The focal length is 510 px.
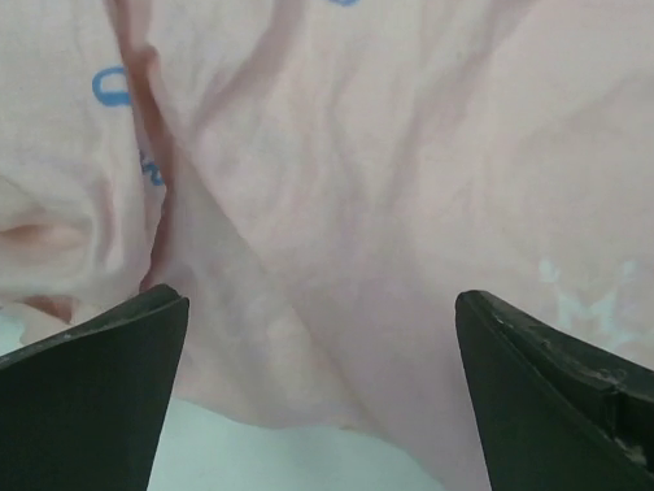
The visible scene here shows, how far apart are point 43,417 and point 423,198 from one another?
0.19 m

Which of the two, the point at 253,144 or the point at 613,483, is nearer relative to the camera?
the point at 613,483

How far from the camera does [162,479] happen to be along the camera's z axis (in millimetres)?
325

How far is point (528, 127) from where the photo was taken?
0.24m

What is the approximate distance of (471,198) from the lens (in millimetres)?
241

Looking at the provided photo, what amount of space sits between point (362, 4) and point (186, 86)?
0.08 metres

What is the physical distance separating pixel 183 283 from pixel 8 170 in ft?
0.33

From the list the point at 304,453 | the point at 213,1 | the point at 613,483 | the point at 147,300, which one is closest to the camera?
the point at 613,483

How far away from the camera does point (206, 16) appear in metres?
0.21

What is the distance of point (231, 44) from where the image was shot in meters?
0.21

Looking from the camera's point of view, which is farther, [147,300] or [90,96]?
[90,96]

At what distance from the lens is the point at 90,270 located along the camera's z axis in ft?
0.72

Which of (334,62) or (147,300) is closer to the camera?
(147,300)

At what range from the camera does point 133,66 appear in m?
0.22

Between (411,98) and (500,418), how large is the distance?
0.478 feet

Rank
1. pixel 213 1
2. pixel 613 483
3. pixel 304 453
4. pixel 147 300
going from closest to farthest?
1. pixel 613 483
2. pixel 147 300
3. pixel 213 1
4. pixel 304 453

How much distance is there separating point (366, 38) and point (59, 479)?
193 millimetres

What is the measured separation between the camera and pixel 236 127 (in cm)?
21.9

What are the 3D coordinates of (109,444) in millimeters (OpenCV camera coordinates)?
(-42, 39, 100)

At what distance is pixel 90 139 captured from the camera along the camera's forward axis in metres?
0.21

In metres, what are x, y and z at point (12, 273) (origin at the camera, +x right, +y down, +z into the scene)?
(-0.146, 0.013, 0.234)

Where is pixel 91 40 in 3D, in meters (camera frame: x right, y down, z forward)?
(-0.096, -0.084, 0.205)

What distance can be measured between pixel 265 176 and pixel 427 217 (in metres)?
0.08
